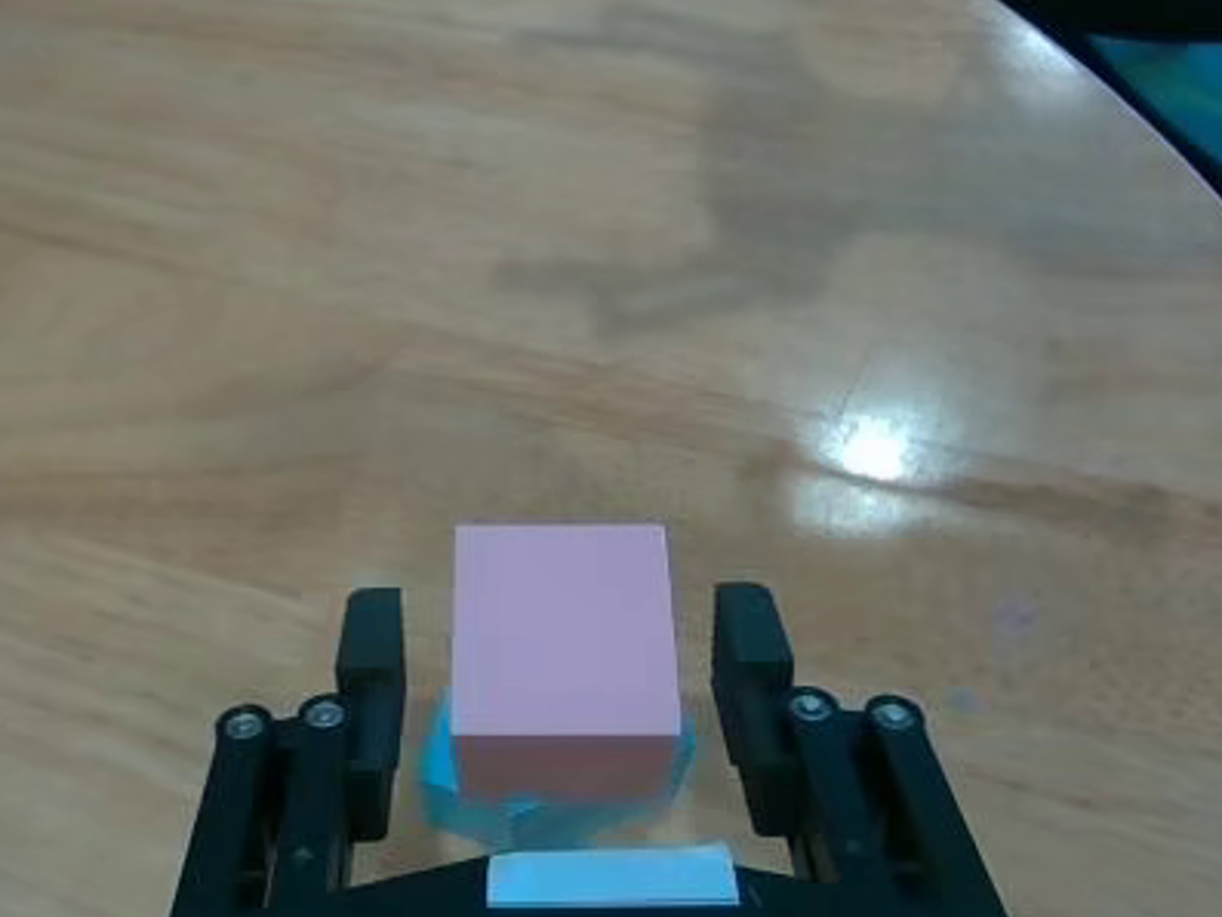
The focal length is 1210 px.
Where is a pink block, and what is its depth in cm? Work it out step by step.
Location: (564, 629)
Edge pixels: (561, 529), (566, 802)
Size in pixels = sqrt((566 - 561)^2 + (802 - 529)^2) = 273 px
Real size: about 3.7 cm
Distance = focal length * real size / size in pixels = 1210 * 3.7 / 273 = 16.4 cm
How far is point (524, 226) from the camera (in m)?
0.322
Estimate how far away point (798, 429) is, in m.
0.283
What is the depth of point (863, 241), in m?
0.316
